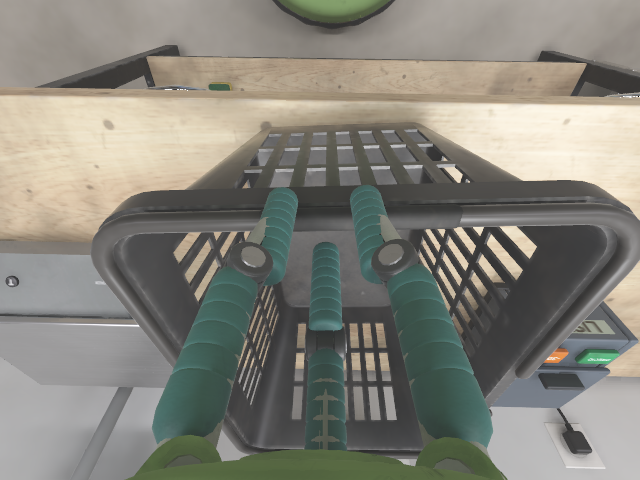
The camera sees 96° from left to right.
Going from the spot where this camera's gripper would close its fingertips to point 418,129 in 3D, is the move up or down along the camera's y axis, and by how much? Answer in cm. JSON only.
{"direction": "up", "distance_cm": 11.3}

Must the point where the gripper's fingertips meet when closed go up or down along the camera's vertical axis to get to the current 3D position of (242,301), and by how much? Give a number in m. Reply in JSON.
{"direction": "down", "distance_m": 0.020}

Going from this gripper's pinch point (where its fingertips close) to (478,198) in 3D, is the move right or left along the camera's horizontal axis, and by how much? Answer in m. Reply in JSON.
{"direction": "right", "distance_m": 0.074}

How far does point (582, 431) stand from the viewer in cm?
64.7

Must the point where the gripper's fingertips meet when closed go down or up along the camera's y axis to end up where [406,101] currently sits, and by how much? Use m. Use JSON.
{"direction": "up", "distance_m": 0.153}

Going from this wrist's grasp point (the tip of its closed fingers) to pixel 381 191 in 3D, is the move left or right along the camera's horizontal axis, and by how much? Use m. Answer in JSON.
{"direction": "right", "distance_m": 0.029}

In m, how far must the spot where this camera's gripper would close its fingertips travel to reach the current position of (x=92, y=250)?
0.125

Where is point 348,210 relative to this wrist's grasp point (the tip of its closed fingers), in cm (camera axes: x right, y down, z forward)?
(1.1, -1.1, 0.7)

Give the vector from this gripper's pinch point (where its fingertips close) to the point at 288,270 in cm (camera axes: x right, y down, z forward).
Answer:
(-5.7, 5.6, 37.0)

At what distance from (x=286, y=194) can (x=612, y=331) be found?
0.574 metres

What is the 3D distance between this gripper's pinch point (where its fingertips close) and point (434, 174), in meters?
0.111

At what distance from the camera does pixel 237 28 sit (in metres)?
1.014

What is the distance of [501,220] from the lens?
135 millimetres

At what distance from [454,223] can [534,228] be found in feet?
0.366

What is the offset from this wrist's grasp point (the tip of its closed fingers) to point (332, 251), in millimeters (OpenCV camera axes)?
(4, 9, 13)

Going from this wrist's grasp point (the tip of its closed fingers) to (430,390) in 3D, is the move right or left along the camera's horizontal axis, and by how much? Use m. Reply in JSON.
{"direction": "right", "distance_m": 0.020}

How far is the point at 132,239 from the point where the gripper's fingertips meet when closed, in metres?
0.117

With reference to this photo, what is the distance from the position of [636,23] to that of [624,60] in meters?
0.113

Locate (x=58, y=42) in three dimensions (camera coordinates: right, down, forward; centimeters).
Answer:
(-95.4, -72.0, 105.2)

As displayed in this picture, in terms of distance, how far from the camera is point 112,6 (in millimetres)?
981
